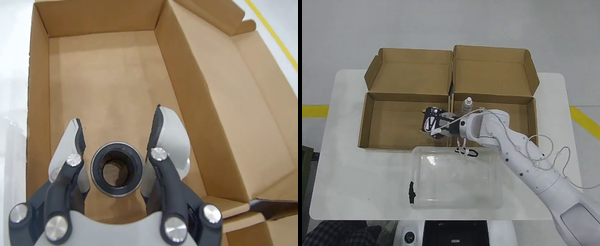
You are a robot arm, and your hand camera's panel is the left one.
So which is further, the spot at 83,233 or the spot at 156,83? spot at 156,83
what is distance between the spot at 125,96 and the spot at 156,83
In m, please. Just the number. 0.061
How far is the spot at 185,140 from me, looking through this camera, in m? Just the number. 0.104
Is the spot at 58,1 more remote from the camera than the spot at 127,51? no
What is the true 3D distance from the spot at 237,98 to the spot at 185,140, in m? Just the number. 0.184
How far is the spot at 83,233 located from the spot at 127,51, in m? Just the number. 0.286
